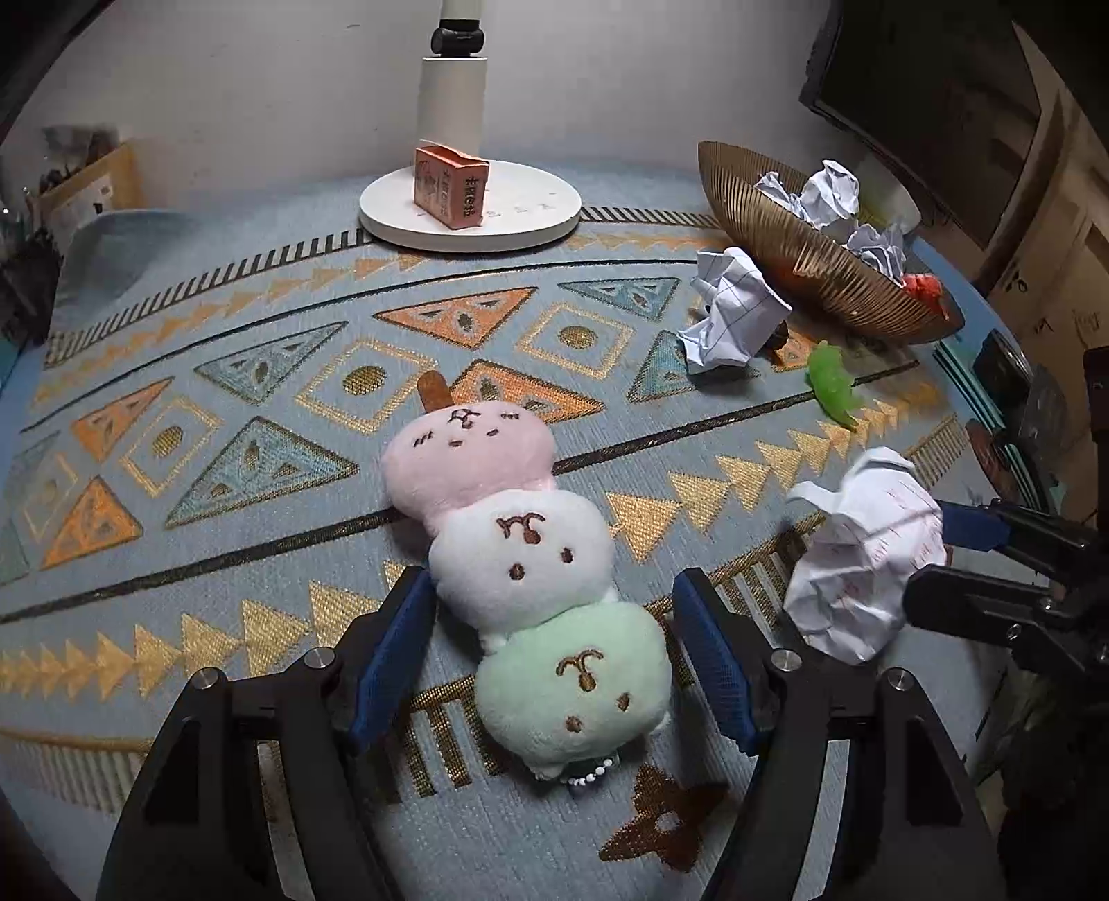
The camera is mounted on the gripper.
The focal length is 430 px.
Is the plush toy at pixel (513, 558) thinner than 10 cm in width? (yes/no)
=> yes
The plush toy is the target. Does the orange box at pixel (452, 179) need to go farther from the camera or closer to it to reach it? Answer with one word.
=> closer
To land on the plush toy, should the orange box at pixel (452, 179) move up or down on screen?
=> down
